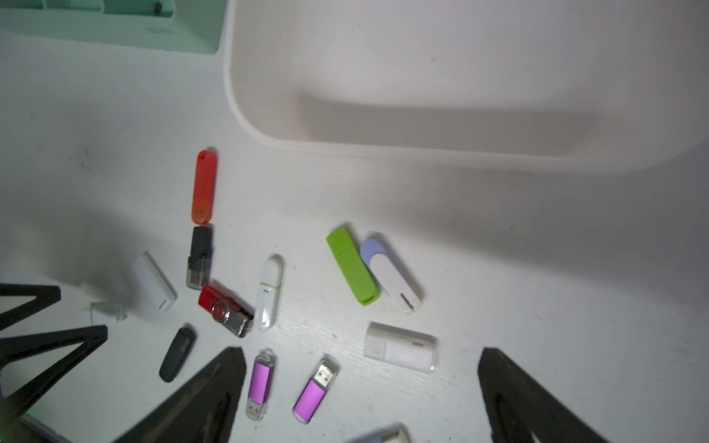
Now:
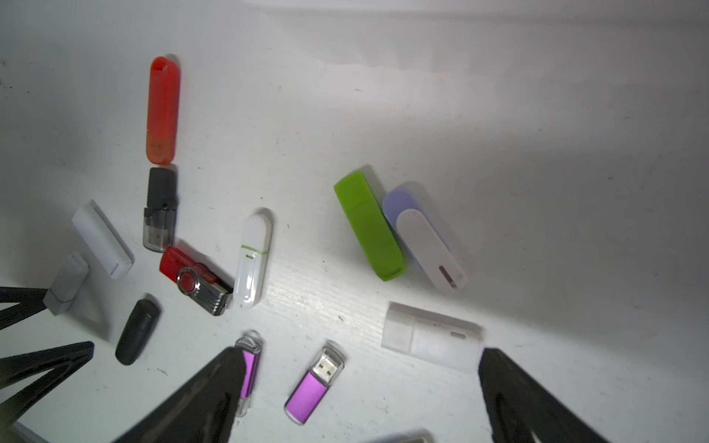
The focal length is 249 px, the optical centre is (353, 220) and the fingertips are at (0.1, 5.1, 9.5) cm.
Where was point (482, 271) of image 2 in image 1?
[431, 296]
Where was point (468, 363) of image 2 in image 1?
[426, 366]
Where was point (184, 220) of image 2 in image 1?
[217, 265]
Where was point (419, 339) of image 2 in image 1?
[390, 349]
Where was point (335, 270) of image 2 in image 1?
[329, 299]
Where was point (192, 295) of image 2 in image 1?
[222, 322]
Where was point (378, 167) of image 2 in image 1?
[356, 223]
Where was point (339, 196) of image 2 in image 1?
[330, 244]
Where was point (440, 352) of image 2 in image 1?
[406, 358]
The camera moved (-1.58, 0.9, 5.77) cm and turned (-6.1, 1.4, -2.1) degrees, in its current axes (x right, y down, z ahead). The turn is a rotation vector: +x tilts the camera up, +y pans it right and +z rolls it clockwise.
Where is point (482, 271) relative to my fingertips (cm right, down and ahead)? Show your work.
Same point in image 1: (431, 296)
Lens distortion: small
Without the rotation = (431, 296) rotated by (6.1, -1.4, 2.1) degrees = (420, 270)
Shift in x = 420 - 482 = -62 px
Pixels from centre = 420 - 353 = 67 px
Depth = (focal length × move right - pixels from centre × move ahead) / shift = (249 × (-1.58) - 67 × 5.77) / (-62) = (-393.42 - 386.59) / (-62) = -780.01 / (-62) = 12.6 cm
Right of the camera ≈ 6.6 cm
Down from the camera ≈ 2.4 cm
From the fingertips = (right, down, depth) - fingertips = (6.6, 2.4, 12.6) - (0.1, 5.1, 9.5) = (6.5, -2.7, 3.1) cm
If I closed now, would that point be between the fingertips? no
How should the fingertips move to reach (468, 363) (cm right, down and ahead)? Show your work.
Same point in image 1: (426, 366)
Lens distortion: small
Without the rotation = (426, 366) rotated by (6.1, -1.4, 2.1) degrees = (411, 334)
Shift in x = 411 - 468 = -57 px
Pixels from centre = 411 - 353 = 58 px
Depth = (focal length × move right - pixels from centre × move ahead) / shift = (249 × (-1.58) - 58 × 5.77) / (-57) = (-393.42 - 334.66) / (-57) = -728.08 / (-57) = 12.8 cm
Right of the camera ≈ 6.0 cm
Down from the camera ≈ 6.9 cm
From the fingertips = (right, down, depth) - fingertips = (6.0, 6.9, 12.8) - (0.1, 5.1, 9.5) = (5.9, 1.8, 3.3) cm
If I closed now, would that point be between the fingertips? no
